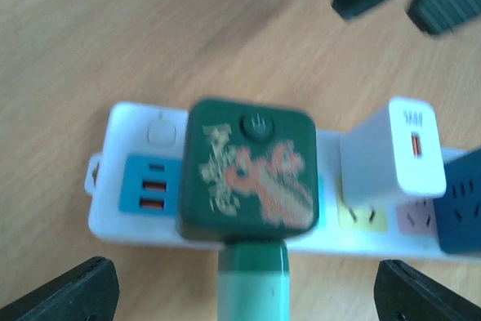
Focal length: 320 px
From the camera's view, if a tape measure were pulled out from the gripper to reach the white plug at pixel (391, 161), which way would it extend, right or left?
right

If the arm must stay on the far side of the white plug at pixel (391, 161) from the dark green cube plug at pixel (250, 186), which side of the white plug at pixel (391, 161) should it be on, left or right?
right

